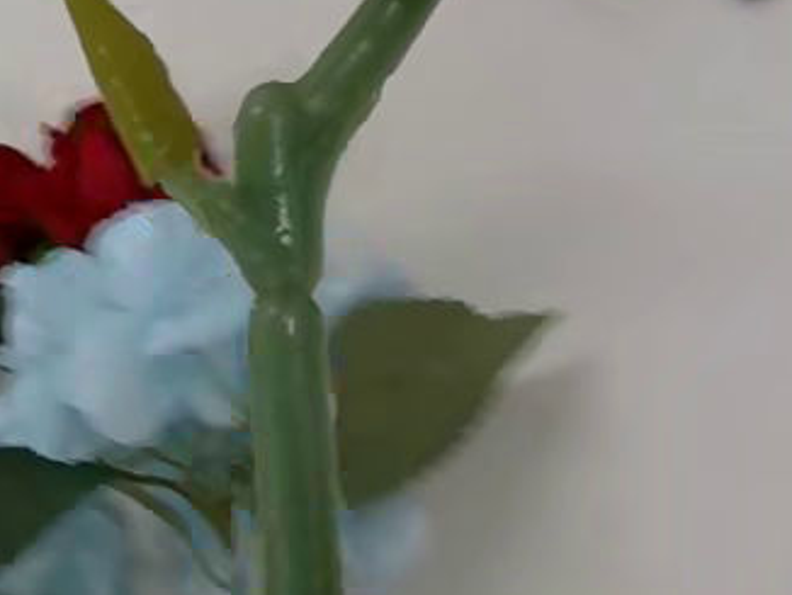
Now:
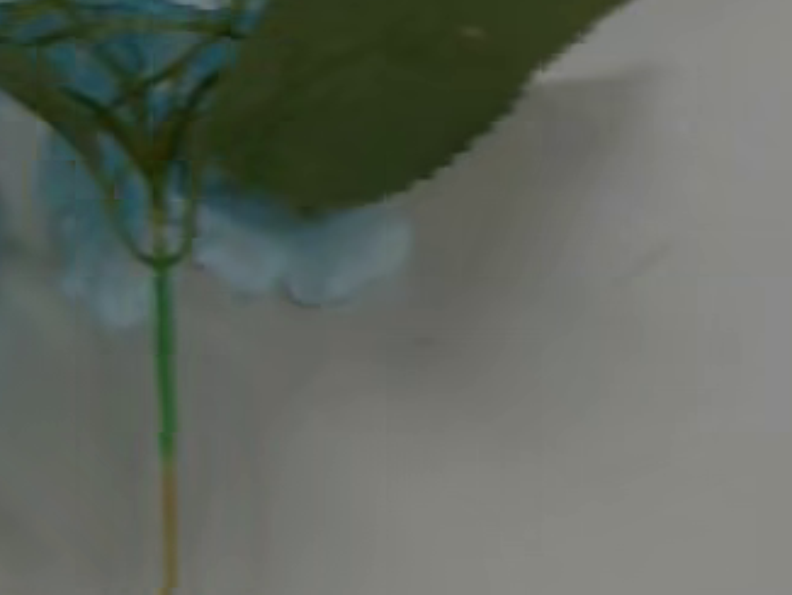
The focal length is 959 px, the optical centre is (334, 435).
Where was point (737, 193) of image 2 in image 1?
[667, 451]
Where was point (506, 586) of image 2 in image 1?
out of view
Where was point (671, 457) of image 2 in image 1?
out of view
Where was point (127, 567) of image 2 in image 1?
out of view
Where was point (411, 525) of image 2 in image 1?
out of view
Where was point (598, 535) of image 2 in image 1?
out of view
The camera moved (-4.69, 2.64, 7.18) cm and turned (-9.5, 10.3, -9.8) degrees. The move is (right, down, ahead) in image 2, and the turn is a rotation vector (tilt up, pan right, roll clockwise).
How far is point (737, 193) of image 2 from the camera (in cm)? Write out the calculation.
In image 1: (667, 451)
Lens distortion: small
With the camera's turn undone = (667, 451) rotated by (9.5, -10.3, 9.8) degrees = (491, 334)
Parallax in x = 491 - 737 = -246 px
Pixels from centre = 491 - 334 = 157 px
Depth = (focal length × move right - pixels from centre × move ahead) / parallax = (959 × (-4.69) - 157 × 7.18) / (-246) = (-4497.71 - 1127.26) / (-246) = -5624.97 / (-246) = 22.9 cm
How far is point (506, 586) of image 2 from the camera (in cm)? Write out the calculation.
In image 1: out of view, so can't triangulate
Estimated depth ≈ 23.1 cm
